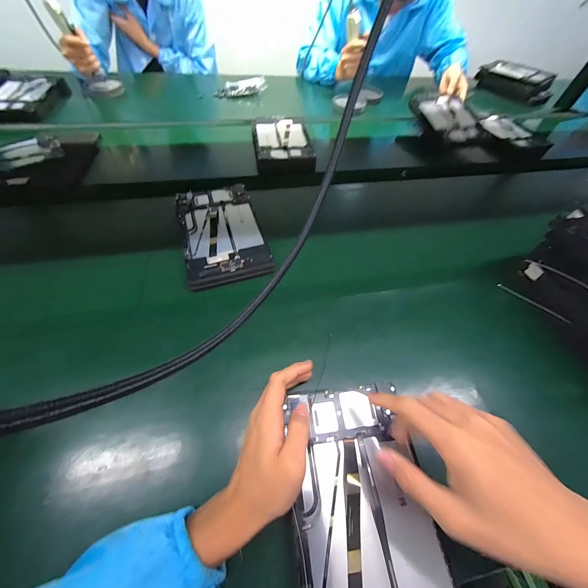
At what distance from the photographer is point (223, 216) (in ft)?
1.685

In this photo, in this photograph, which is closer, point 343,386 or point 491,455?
point 491,455

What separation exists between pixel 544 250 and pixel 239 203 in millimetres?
563

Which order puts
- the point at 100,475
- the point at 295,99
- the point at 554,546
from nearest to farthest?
1. the point at 554,546
2. the point at 100,475
3. the point at 295,99

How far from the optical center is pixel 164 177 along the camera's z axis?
1.147 meters

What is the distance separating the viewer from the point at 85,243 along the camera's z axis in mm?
1068

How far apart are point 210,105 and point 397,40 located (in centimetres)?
77.8

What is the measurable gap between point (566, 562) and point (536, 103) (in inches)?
57.82

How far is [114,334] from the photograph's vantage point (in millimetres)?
556

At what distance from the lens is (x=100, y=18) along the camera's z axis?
33.16 inches

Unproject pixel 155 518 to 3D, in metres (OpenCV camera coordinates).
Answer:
(-0.134, 0.218, 0.242)

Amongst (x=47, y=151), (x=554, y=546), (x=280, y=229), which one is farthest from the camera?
(x=47, y=151)

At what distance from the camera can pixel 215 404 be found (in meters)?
0.347

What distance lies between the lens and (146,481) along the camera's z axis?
0.289 meters

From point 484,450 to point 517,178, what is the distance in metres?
1.401

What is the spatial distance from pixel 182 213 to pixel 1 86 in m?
0.784

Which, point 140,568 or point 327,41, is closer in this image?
point 140,568

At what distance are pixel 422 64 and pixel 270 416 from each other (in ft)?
4.622

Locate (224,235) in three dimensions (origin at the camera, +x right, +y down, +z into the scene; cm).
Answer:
(-13.4, -11.3, 48.5)

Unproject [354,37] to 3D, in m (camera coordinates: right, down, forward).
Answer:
(0.186, -0.791, 0.771)

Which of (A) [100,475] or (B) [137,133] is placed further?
(B) [137,133]

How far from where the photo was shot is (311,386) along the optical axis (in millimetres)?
352

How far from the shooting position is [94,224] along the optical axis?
3.622 ft
